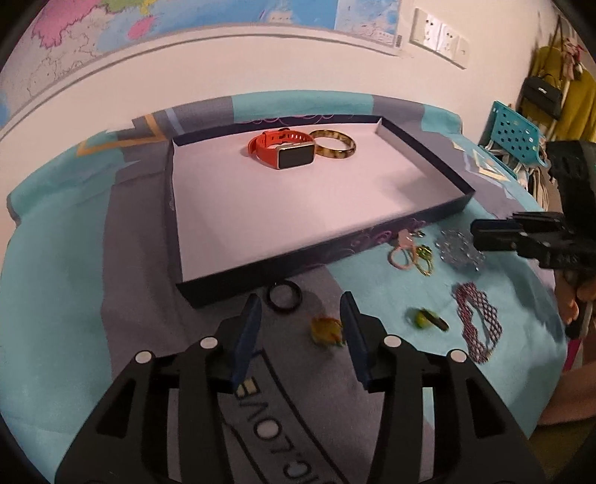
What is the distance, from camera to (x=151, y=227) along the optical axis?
0.534ft

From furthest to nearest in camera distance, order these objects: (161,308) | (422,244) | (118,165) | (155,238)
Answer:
(118,165)
(422,244)
(155,238)
(161,308)

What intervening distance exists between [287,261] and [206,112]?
253 millimetres

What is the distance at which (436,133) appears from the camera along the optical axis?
394 mm

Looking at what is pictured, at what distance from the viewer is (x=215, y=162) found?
0.224 metres

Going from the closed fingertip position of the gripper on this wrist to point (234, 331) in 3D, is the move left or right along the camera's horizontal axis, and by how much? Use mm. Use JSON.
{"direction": "left", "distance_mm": 26}

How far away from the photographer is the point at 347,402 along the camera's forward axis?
10.3cm

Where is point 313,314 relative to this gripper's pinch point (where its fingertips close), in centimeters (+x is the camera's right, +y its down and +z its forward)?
(0.9, 1.1, 0.7)

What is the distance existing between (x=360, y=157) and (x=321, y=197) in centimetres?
9.9

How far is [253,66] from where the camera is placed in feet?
0.820

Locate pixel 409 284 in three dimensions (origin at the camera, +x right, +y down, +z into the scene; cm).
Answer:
(8.3, 3.3, 15.7)

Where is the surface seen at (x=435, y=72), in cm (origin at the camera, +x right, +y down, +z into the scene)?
(32.0, -39.5, 35.7)

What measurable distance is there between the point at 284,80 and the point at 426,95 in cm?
36.1

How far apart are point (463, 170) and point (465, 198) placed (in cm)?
15.6

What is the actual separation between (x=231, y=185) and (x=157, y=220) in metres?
0.075

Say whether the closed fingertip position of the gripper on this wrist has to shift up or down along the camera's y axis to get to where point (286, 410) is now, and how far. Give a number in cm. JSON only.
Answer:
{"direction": "down", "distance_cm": 5.6}

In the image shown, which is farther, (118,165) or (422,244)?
(118,165)

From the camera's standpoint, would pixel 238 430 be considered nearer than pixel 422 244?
Yes

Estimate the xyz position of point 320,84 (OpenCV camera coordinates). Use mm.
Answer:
(34, -255, 311)

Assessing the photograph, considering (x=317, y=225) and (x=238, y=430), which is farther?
(x=317, y=225)

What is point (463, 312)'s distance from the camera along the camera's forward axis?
0.143 m

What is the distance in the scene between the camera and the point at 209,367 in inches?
2.56

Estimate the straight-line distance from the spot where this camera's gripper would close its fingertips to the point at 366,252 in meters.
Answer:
0.072

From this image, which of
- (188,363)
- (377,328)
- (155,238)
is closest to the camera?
(188,363)

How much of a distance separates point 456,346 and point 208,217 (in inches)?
8.53

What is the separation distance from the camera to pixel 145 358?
0.061 meters

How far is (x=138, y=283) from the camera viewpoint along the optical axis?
0.433ft
